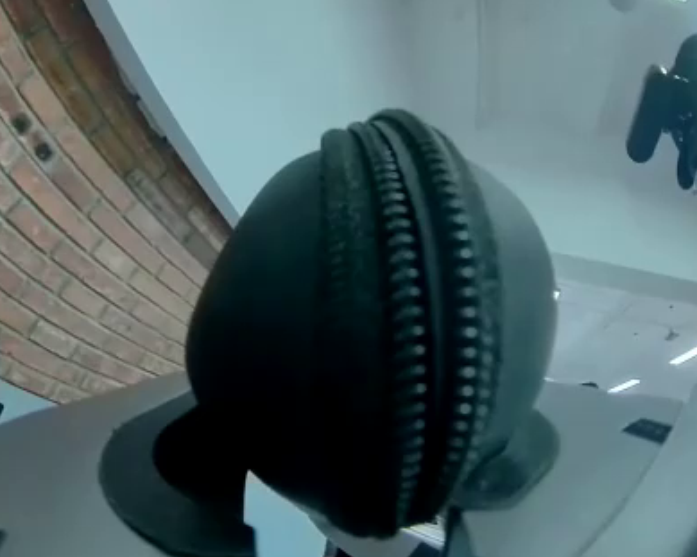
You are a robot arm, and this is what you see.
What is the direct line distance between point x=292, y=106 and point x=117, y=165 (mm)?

572 mm

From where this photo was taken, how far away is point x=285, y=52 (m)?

0.652 m

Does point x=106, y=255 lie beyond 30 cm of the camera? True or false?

true

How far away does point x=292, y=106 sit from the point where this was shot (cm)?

76.8 cm

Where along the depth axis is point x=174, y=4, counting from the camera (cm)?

32.2 cm

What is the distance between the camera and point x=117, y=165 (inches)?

17.9 in

